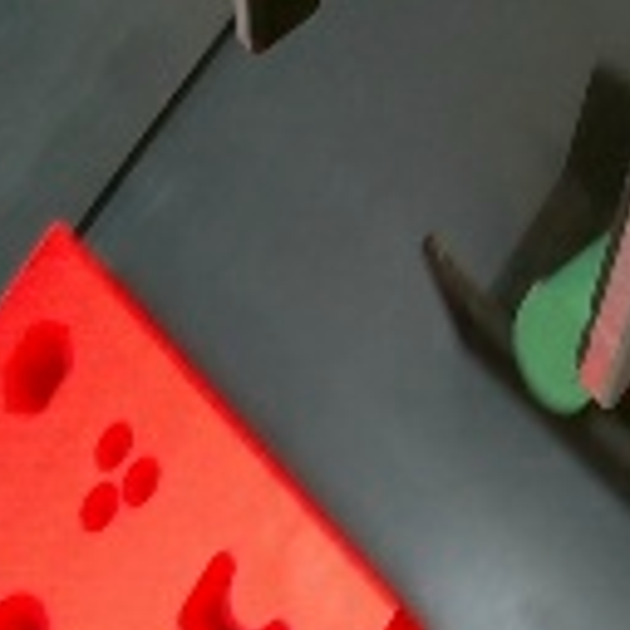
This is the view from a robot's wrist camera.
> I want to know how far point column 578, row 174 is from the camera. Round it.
The camera sees point column 578, row 174 at a depth of 34 cm.
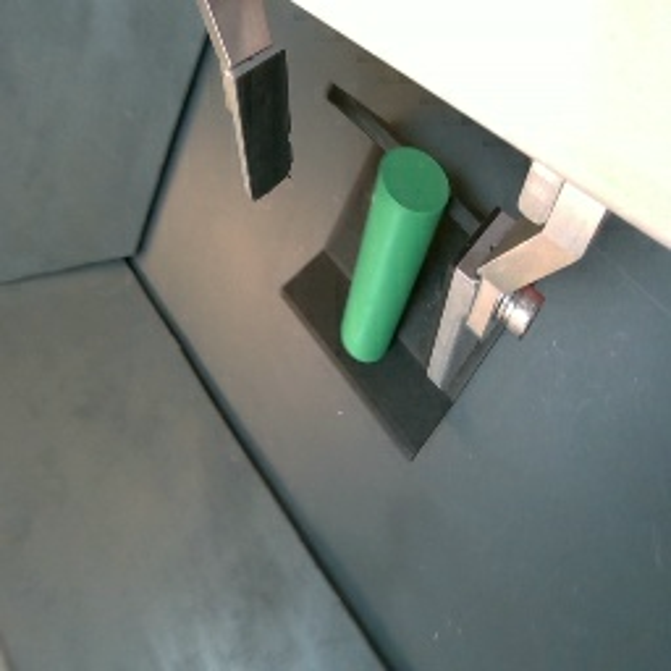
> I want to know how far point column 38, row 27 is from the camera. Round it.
The camera sees point column 38, row 27 at a depth of 32 cm.
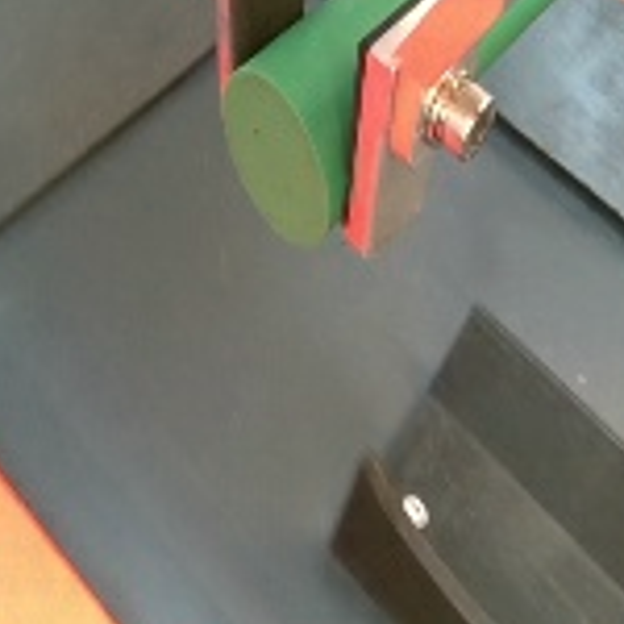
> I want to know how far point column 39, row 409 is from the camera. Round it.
The camera sees point column 39, row 409 at a depth of 30 cm.
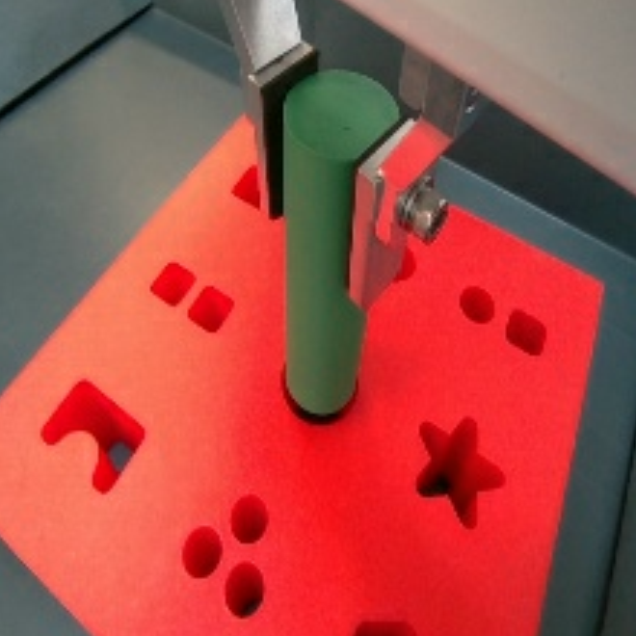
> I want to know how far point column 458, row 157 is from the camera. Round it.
The camera sees point column 458, row 157 at a depth of 35 cm.
